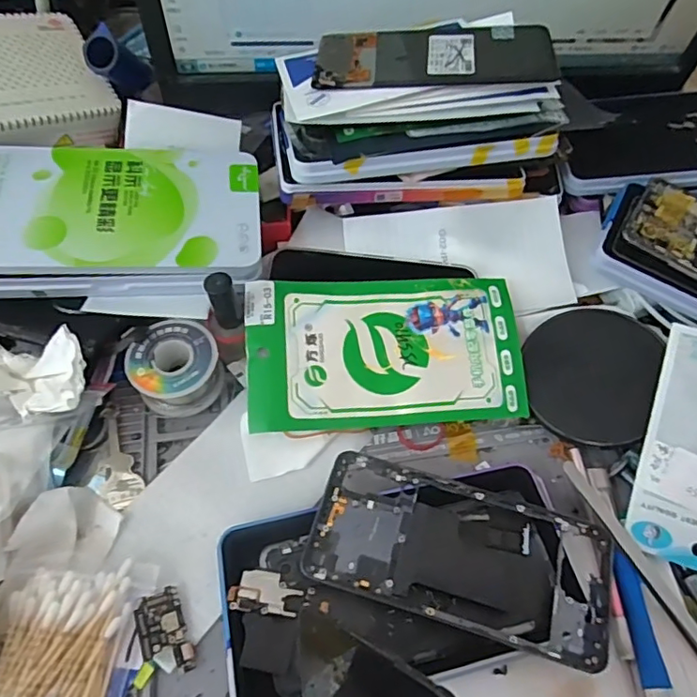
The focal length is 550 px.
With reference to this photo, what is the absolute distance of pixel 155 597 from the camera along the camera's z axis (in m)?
0.293

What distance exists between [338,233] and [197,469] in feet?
0.633

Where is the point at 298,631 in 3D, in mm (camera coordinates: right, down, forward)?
(-25, 145, 281)

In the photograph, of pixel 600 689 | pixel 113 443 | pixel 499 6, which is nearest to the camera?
pixel 600 689

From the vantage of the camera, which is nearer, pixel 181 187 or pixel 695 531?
pixel 695 531

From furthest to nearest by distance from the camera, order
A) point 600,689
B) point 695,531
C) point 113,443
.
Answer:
point 113,443 > point 695,531 > point 600,689

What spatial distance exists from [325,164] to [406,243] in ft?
0.270

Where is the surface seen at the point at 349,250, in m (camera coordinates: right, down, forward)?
(0.001, -0.071, 0.401)

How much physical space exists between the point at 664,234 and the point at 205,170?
0.323m

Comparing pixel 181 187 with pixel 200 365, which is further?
pixel 181 187

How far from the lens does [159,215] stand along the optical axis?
35.9cm

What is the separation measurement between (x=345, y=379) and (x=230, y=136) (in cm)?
20.6

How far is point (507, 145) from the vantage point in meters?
0.372

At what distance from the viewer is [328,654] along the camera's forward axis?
0.908 feet

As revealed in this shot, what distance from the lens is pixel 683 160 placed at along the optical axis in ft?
1.479

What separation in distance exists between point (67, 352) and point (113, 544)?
4.45 inches

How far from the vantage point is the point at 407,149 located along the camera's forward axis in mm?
370

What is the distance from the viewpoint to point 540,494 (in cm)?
32.0

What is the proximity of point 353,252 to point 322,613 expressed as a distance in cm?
23.8

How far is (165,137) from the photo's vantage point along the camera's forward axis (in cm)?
40.5

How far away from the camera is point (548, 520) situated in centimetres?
30.8

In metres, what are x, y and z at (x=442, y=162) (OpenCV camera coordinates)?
(0.065, -0.129, 0.378)

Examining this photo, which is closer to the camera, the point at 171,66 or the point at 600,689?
the point at 600,689
